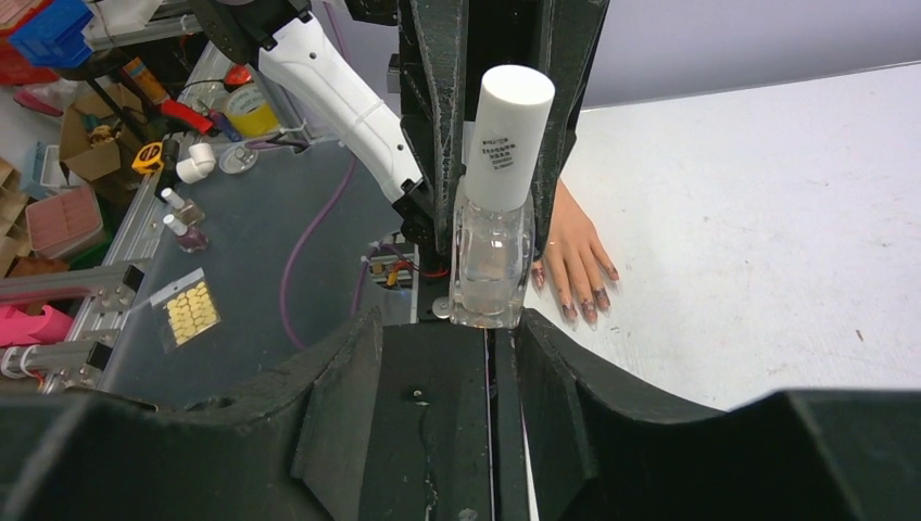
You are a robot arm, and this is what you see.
**How long is a straight line from the fingertips to the white cylindrical cap at x=513, y=130 (centimeters)? Roughly is fine.**
7 cm

**lateral delta fingertips to the dark purplish-brown nails at x=587, y=304
Give it in centimeters. Roughly is fine.**
Right by 15 cm

**After going 9.6 cm forward, am I still short of the dark purplish-brown nails at x=587, y=304?**
Yes

